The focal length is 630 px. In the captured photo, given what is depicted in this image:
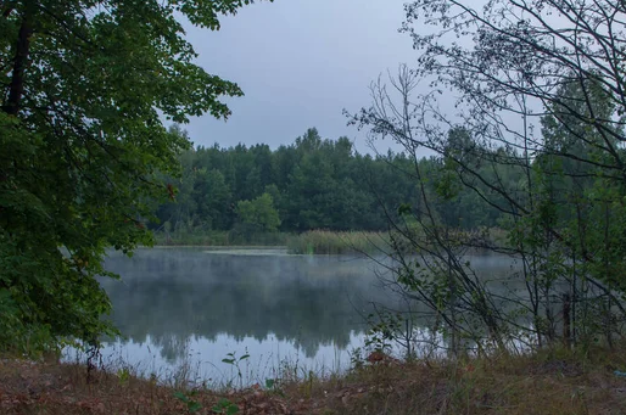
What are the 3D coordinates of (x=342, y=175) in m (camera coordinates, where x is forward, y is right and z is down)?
(47.88, 2.26, -2.39)

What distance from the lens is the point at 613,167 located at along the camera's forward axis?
23.7 feet

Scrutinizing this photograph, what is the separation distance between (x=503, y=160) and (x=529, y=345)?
261 centimetres

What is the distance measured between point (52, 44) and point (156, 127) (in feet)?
6.00

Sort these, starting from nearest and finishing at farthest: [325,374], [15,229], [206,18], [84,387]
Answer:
[84,387] → [325,374] → [15,229] → [206,18]

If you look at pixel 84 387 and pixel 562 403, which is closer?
pixel 562 403

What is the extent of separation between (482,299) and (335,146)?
54.6 metres

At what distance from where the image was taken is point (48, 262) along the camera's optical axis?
809cm

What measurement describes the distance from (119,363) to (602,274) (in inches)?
204

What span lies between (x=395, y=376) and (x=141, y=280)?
19990 mm

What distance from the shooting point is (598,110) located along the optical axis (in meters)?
8.35

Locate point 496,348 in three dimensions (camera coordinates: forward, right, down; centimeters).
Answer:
(664, 194, 149)

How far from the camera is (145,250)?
146 ft

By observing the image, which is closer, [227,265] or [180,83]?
[180,83]

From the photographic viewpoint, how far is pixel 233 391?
17.8 ft

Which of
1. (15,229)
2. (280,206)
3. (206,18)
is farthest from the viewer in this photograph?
(280,206)

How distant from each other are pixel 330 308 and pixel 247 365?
8.38 m

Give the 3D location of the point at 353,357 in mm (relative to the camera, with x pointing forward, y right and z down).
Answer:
(6846, 442, 1622)

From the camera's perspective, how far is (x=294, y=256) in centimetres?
3585

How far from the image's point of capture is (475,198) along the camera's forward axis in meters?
8.57

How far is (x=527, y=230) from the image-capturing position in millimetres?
7376

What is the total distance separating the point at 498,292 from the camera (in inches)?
539

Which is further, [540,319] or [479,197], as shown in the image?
[479,197]
